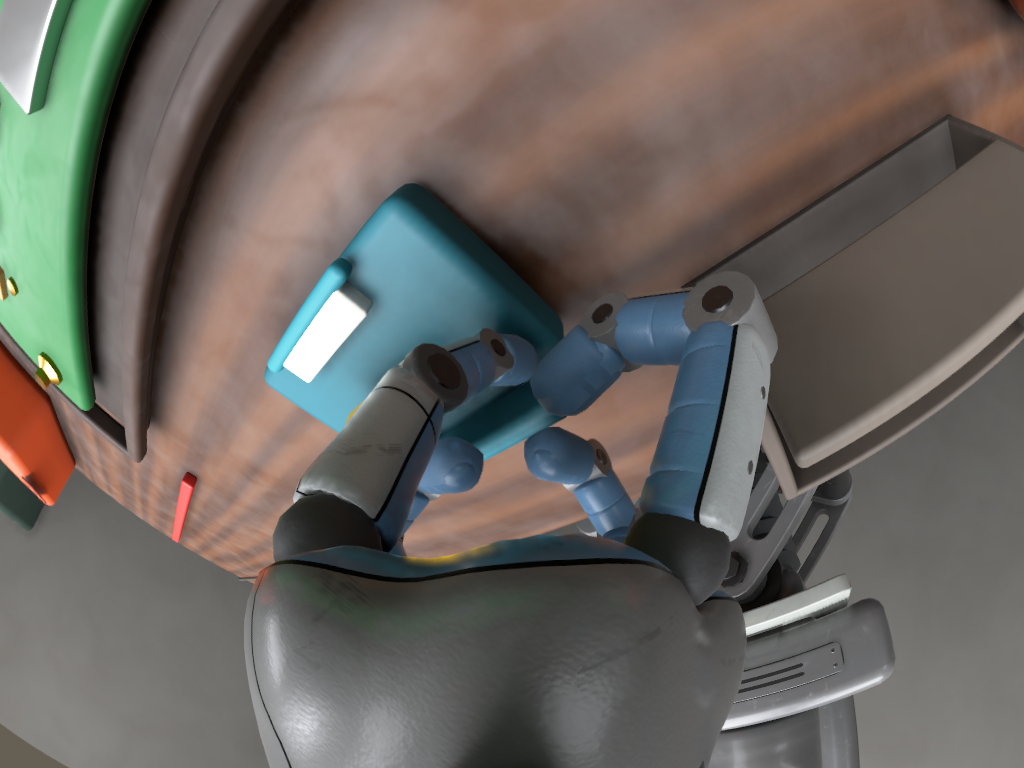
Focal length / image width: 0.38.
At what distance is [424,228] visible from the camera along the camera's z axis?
10.3 centimetres

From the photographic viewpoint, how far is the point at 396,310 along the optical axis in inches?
4.75

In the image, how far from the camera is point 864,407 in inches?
2.43

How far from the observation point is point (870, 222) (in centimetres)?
9.9

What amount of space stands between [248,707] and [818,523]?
93.28 inches

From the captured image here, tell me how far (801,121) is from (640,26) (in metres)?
0.06

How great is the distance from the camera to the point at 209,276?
0.14 metres

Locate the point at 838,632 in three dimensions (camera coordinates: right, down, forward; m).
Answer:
(0.260, 0.198, 0.185)

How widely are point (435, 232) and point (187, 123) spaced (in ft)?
0.28

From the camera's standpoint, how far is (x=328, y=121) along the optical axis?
0.10 metres

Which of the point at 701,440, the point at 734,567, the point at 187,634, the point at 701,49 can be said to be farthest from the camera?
the point at 187,634

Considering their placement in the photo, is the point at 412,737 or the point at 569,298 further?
the point at 569,298

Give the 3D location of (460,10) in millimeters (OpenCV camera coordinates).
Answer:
(-15, -108, 75)

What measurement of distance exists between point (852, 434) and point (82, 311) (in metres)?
0.30

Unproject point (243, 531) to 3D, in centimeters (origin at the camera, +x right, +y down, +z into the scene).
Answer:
(-31.9, 17.5, 36.3)

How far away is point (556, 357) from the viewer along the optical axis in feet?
0.28

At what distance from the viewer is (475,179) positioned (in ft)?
0.38

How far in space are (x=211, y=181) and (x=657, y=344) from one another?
17.0cm

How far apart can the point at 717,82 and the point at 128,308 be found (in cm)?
23.5

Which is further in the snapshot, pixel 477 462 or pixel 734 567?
pixel 734 567

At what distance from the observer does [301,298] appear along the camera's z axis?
0.15m

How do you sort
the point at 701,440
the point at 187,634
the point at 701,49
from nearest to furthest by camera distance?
1. the point at 701,440
2. the point at 701,49
3. the point at 187,634

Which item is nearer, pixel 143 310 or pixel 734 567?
pixel 143 310
